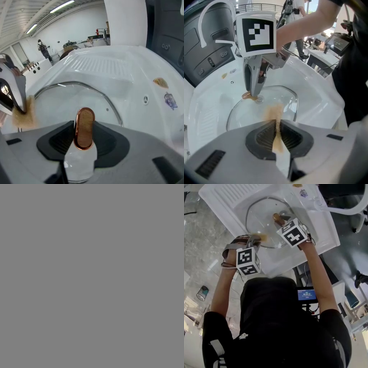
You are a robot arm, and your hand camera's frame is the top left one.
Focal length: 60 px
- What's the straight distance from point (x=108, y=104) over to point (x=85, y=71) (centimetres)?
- Approx. 17.3 centimetres
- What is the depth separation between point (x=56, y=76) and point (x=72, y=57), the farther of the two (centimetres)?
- Approx. 12.3 centimetres
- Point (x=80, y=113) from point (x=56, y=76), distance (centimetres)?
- Approx. 17.8 centimetres
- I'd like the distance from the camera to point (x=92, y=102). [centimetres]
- Approx. 27.5 centimetres
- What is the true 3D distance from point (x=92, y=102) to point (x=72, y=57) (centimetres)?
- Approx. 29.3 centimetres
